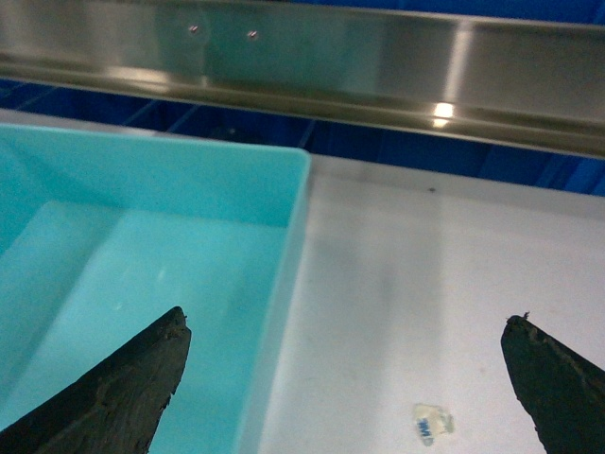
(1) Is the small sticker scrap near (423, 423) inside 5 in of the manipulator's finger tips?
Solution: no
